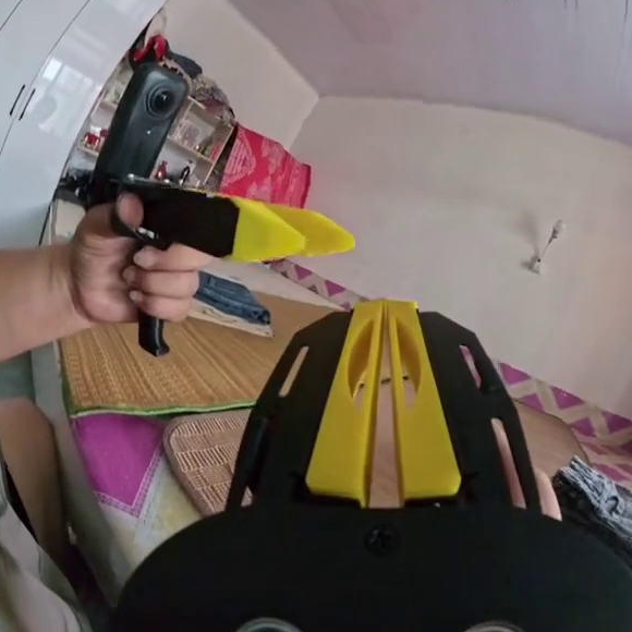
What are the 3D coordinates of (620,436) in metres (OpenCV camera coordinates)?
(2.461, 1.084, 1.642)

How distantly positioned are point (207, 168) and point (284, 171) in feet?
3.114

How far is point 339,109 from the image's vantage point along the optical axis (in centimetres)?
380.3

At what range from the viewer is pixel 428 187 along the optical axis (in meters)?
2.919

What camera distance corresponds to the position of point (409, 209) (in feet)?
9.959

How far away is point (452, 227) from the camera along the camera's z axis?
273.9 centimetres

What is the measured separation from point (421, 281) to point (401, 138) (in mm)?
1755

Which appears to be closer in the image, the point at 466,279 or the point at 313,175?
the point at 466,279

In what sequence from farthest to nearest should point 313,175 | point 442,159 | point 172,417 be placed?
point 313,175 > point 442,159 > point 172,417

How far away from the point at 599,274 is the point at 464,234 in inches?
52.31

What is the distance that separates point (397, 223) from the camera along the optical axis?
122.21 inches

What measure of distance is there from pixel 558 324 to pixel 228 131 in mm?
4058

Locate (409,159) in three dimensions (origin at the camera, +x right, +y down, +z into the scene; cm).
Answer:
(97.2, -174.5, 308.0)

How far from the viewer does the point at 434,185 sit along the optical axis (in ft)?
9.467

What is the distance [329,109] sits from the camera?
12.843 feet

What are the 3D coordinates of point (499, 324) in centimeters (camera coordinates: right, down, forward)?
(159.9, 8.7, 240.5)

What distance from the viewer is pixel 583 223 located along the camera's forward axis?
1980 millimetres

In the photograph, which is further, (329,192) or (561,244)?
(329,192)

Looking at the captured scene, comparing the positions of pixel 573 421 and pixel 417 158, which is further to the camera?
pixel 417 158

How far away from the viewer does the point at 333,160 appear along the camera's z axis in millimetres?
3719

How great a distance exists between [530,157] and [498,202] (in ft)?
1.984

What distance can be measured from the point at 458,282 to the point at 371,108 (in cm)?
263.8

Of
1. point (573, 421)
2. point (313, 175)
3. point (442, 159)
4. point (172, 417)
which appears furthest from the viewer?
point (313, 175)
